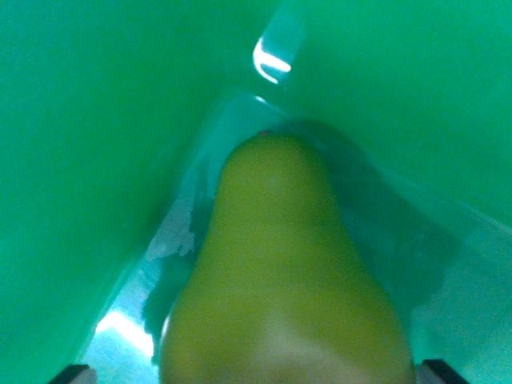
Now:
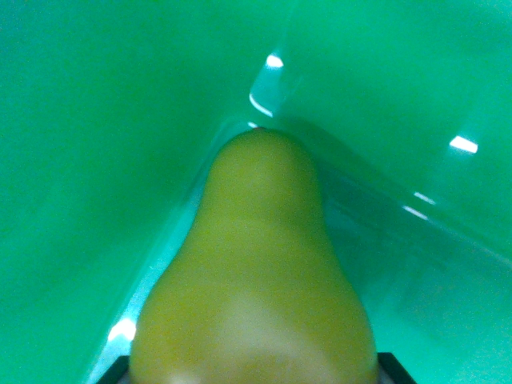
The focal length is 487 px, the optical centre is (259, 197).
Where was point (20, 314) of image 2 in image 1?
out of view
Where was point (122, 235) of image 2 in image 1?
[96, 228]
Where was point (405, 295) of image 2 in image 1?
[439, 302]
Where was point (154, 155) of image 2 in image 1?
[134, 127]
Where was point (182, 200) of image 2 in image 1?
[173, 187]
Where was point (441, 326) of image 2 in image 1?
[482, 338]
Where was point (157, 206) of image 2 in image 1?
[140, 194]
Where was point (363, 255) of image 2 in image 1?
[389, 254]
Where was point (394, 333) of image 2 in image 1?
[426, 347]
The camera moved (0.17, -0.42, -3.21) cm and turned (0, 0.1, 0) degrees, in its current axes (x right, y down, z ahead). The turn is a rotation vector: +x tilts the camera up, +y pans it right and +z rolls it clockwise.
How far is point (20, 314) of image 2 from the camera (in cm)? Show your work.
In image 1: out of view, so can't triangulate
Depth ~ 13.4 cm
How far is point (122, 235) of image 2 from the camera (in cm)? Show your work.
In image 1: (96, 228)
Lens distortion: small
With the camera's turn undone = (96, 228) rotated by (0, -0.1, 0) degrees = (95, 228)
Parallax in x = 95 - 122 = -27 px
Pixels from centre = 95 - 259 = -164 px
Depth = (focal length * move right - pixels from centre * move ahead) / parallax = (487 * 0.17 - (-164) * (-3.21)) / (-27) = (82.79 - 526.44) / (-27) = -443.65 / (-27) = 16.4 cm
